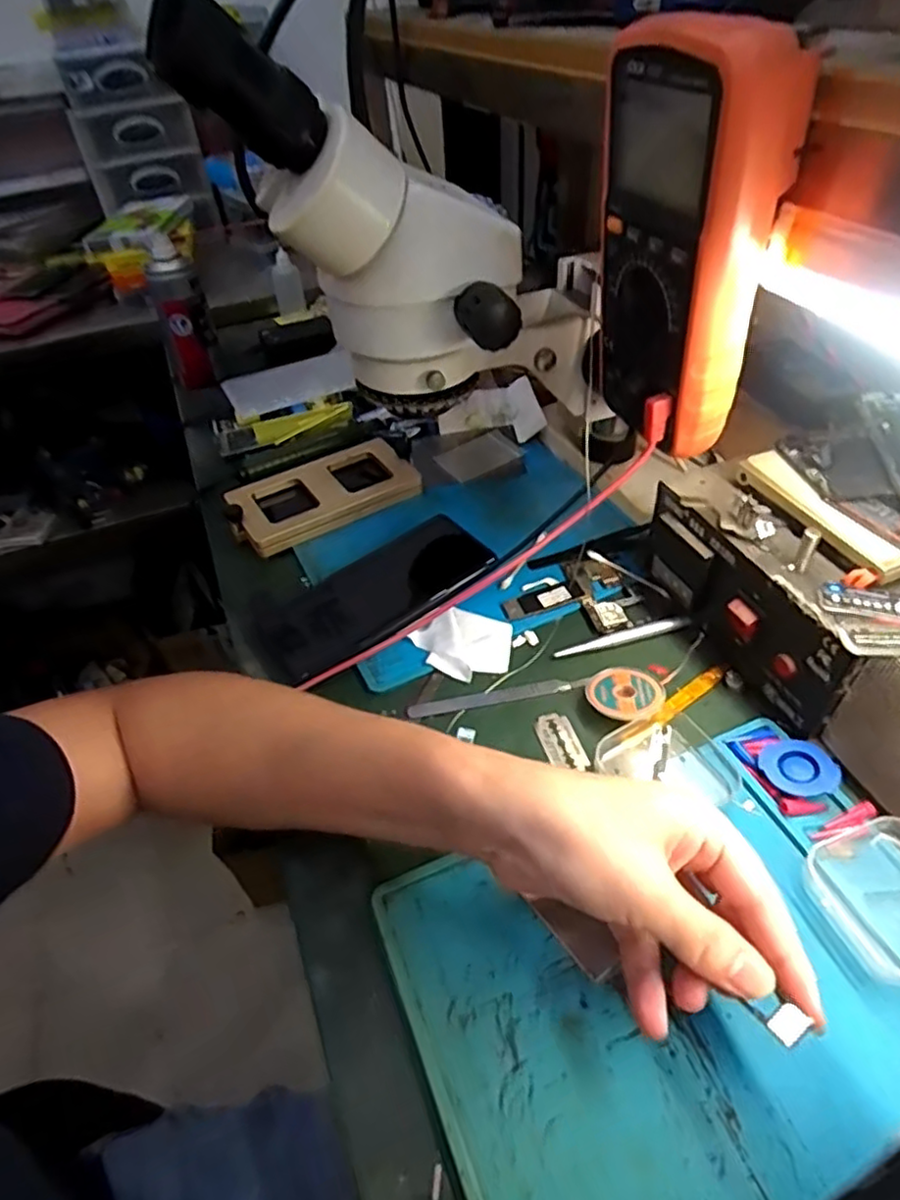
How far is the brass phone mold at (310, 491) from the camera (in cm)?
56.9
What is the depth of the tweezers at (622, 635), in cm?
44.1
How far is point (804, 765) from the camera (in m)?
0.352
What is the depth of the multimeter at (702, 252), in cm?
31.8
